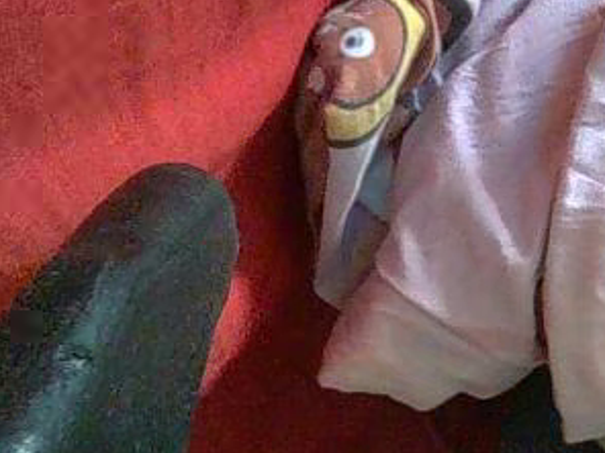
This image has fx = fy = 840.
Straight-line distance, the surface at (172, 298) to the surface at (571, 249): 237 millimetres.
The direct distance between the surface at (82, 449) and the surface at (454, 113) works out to 265 millimetres.
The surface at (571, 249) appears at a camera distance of 293 millimetres.
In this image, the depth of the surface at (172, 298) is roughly 83 millimetres.
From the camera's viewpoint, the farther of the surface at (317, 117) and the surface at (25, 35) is the surface at (317, 117).
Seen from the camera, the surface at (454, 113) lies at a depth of 314 millimetres.
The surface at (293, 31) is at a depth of 261 millimetres.
